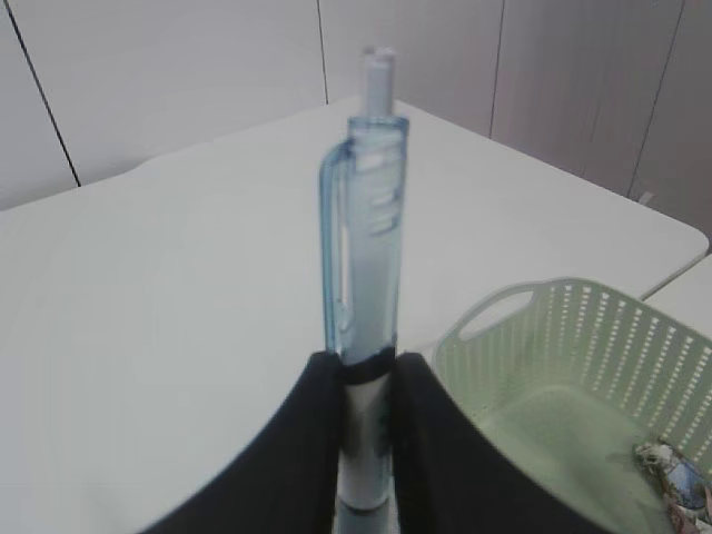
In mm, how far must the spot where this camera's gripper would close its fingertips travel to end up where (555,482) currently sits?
294

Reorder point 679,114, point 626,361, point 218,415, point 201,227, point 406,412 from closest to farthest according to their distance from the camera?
point 406,412
point 626,361
point 218,415
point 201,227
point 679,114

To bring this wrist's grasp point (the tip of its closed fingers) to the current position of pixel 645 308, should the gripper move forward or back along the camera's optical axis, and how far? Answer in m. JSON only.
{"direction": "forward", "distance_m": 0.237}

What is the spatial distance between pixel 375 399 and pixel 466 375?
27.6 cm

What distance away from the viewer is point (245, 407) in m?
0.421

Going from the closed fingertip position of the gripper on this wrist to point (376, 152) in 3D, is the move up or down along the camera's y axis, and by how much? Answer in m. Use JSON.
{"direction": "up", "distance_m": 0.048}

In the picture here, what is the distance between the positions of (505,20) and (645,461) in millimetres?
922

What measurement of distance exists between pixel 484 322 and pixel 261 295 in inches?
8.29

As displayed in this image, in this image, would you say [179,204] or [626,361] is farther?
[179,204]

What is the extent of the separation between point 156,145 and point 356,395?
2.490ft

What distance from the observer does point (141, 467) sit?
0.384 m

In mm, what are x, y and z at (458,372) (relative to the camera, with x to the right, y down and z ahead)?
(67, 81, 361)

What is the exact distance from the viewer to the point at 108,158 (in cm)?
76.0

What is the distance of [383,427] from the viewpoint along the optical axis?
4.38 inches

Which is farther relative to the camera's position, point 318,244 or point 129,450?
point 318,244

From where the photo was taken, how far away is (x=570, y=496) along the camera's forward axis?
0.349m

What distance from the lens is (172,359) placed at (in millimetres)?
466

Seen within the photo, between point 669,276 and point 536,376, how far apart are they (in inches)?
8.02

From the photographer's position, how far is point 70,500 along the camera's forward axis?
0.367 metres

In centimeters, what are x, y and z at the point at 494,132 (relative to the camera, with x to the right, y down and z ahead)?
(30.3, -25.6, 121.1)

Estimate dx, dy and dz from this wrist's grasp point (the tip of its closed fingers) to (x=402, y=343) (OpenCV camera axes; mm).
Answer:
(36, 49, 348)

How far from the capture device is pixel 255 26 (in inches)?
30.90

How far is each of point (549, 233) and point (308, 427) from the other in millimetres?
543

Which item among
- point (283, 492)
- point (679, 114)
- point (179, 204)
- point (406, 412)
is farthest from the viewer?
point (679, 114)

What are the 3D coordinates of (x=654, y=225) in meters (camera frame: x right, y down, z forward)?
(0.315, -0.025, 0.584)

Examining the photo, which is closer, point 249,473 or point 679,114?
point 249,473

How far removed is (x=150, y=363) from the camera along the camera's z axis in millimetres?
464
